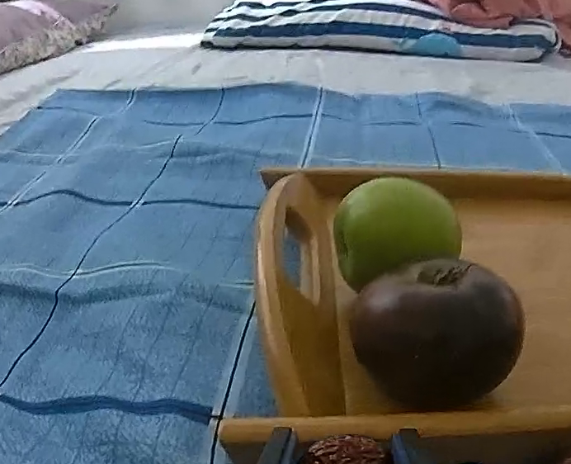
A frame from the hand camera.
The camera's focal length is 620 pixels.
Determine whether the spot at <315, 42> is located at a distance greater than 79cm from the camera. Reply YES or NO.
YES

Estimate how far from the lens the spot at <549, 295> is. (in centimeters)
29.3

Is the gap between the camera and the spot at <244, 5> smaller than 70cm? Reply YES or NO.
NO

